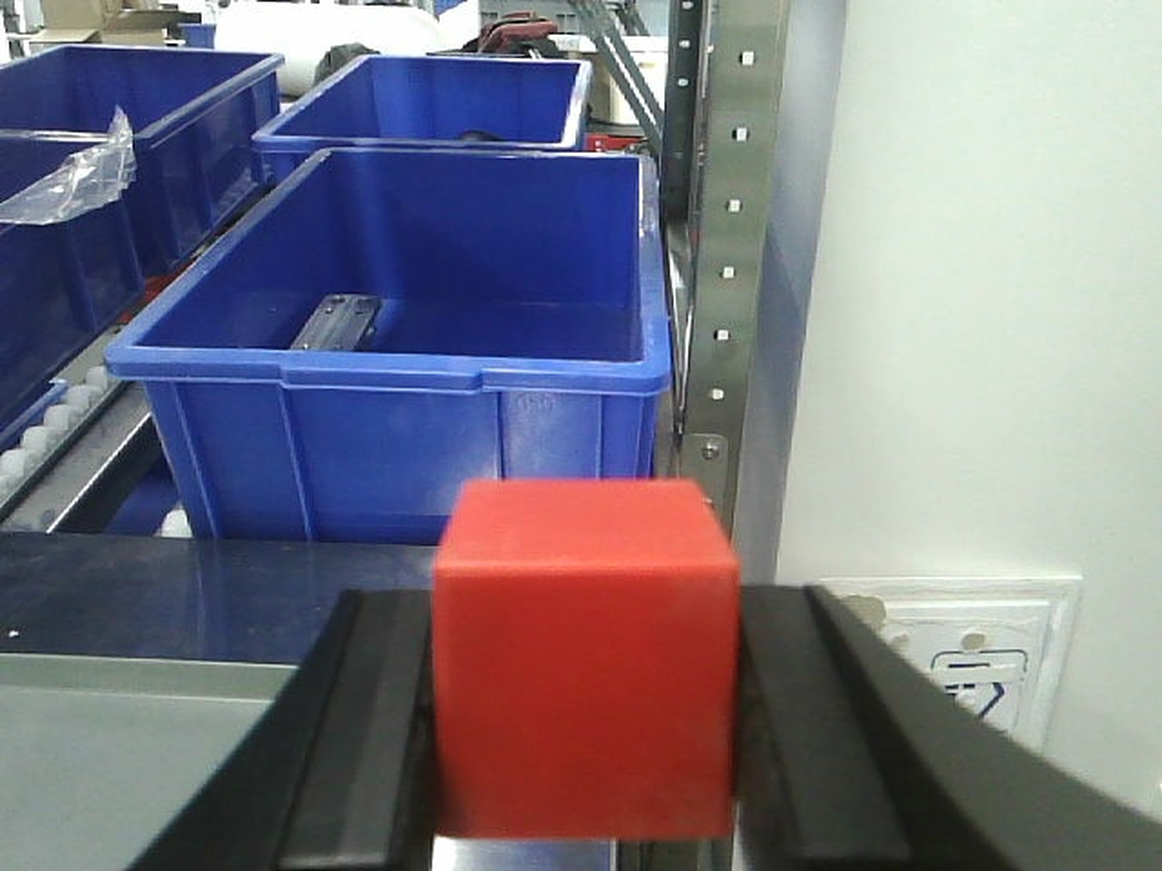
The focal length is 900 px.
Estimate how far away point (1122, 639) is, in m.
0.831
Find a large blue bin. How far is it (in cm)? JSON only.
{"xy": [345, 436], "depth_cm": 56.7}
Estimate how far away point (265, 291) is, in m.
0.740
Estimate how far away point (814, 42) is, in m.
0.705
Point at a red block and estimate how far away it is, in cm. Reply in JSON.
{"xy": [587, 599], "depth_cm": 9.6}
